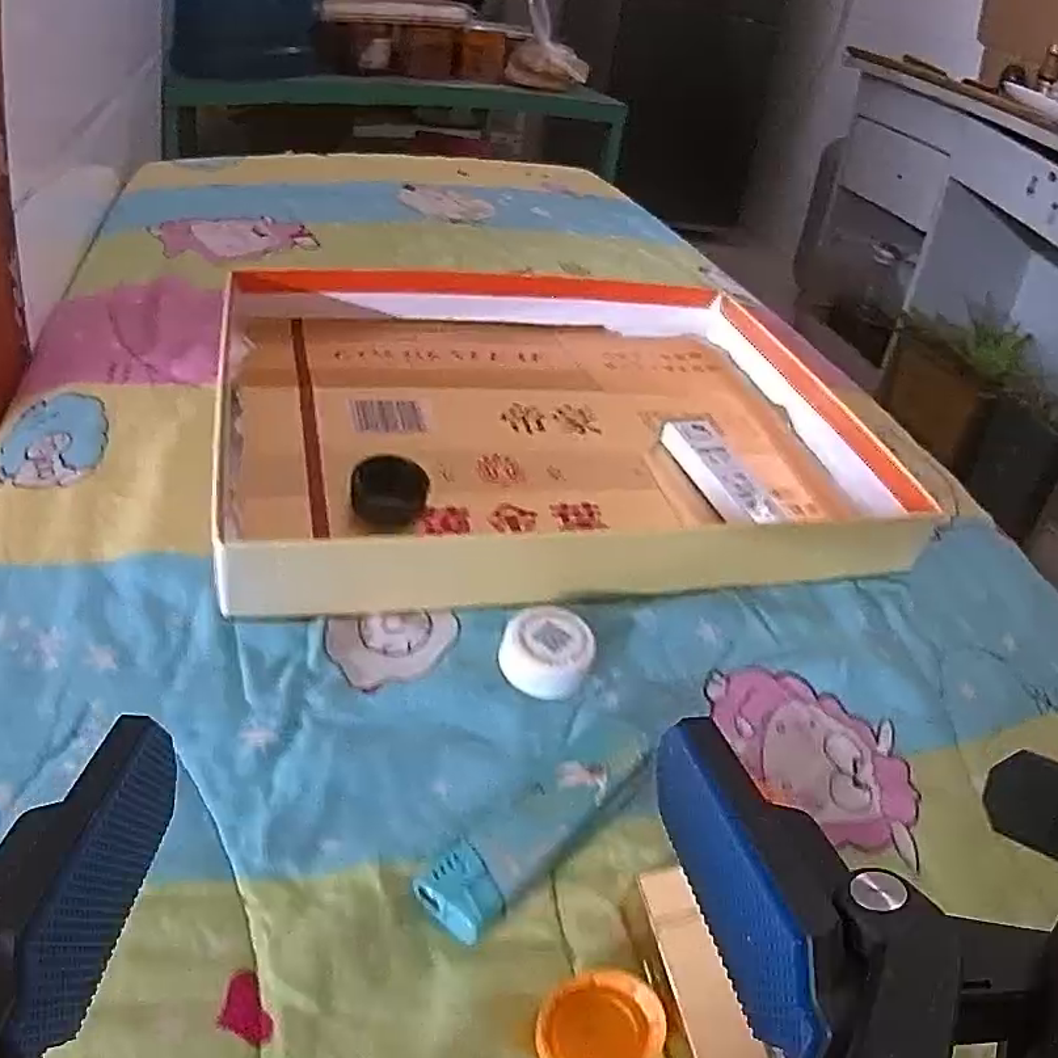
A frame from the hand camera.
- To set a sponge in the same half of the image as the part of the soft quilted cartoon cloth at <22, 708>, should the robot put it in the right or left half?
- Left
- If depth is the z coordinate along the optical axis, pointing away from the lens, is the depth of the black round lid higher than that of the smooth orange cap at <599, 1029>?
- Yes
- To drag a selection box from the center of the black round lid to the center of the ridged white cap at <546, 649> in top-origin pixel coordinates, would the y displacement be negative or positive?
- Positive
